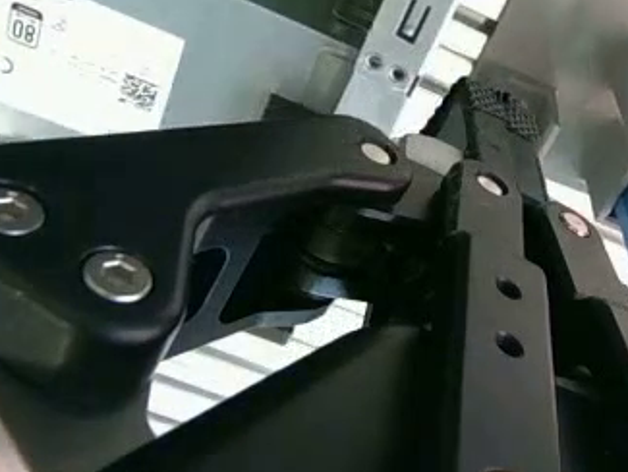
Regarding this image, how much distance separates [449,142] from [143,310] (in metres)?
0.089

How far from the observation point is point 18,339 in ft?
0.247

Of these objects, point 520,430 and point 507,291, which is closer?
point 520,430

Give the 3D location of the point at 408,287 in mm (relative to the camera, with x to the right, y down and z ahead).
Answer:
(14, 8, 114)

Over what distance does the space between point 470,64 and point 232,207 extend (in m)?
0.297

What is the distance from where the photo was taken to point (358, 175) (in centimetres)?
10.9

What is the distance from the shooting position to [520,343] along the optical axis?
0.283 ft

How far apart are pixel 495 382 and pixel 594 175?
1.054 ft

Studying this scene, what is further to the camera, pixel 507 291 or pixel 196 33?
pixel 196 33

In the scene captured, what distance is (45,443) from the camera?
7.4 centimetres

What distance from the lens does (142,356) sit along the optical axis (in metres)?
0.076

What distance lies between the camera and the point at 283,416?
0.251 ft

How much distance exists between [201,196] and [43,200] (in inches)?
0.69

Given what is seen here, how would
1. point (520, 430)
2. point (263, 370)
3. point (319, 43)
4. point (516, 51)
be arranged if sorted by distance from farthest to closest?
1. point (263, 370)
2. point (516, 51)
3. point (319, 43)
4. point (520, 430)

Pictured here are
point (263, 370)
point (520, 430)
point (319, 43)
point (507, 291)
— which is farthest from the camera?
point (263, 370)

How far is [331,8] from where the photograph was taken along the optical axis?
0.220 metres

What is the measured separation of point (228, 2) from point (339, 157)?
0.111 m

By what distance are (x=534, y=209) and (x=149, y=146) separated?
0.066 m

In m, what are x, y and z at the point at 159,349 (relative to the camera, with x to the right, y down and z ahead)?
(-0.014, 0.011, 0.077)

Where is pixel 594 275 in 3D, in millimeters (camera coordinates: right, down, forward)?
(43, 6, 114)

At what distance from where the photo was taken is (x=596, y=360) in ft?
0.323

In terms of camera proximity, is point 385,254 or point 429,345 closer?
point 429,345

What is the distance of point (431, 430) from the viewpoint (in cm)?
7.5
